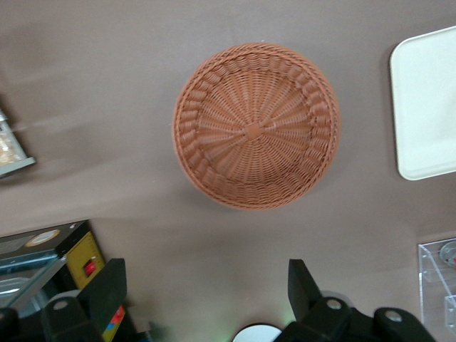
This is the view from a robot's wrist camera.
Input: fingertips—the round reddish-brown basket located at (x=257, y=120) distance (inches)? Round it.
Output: 15
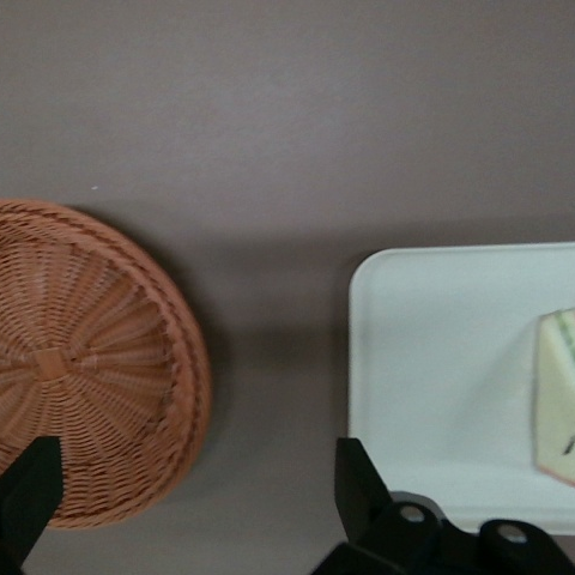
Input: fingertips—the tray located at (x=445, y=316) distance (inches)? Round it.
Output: 11
